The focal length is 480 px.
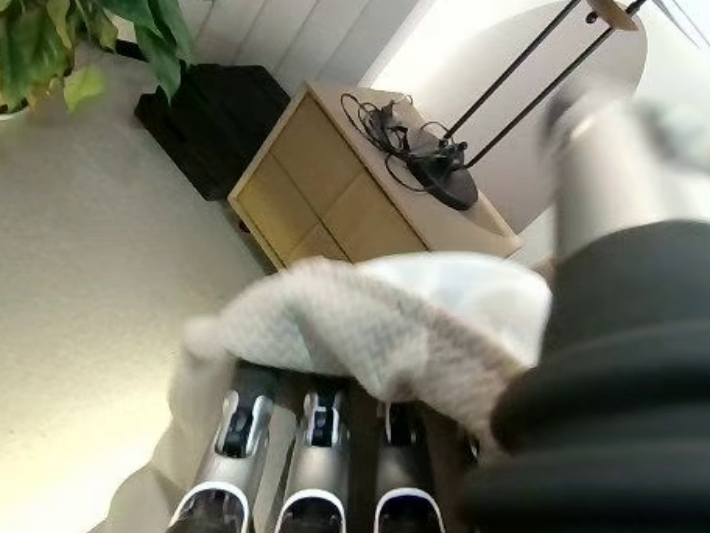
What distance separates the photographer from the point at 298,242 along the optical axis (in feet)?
2.919

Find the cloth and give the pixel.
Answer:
(366, 323)

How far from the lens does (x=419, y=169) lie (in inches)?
33.98

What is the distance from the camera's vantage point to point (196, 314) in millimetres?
831

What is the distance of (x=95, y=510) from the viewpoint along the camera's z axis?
56.4cm

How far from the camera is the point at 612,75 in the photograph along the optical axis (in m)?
0.944

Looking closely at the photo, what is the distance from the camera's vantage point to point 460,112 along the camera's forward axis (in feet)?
3.647
